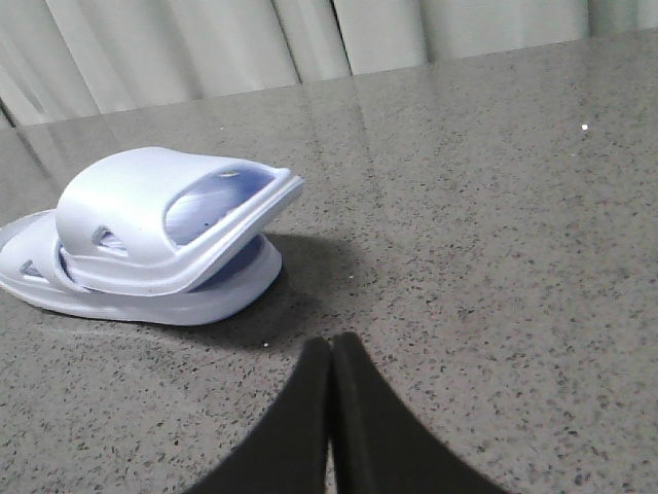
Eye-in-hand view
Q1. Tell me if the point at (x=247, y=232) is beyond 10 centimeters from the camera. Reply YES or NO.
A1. YES.

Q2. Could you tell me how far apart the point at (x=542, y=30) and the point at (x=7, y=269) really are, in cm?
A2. About 53.3 centimeters.

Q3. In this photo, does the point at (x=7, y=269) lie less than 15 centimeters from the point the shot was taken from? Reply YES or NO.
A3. NO.

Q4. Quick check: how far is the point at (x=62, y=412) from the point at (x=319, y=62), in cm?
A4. About 49.9 centimeters.

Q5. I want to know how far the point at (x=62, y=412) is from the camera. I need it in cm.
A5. About 27.2 centimeters.

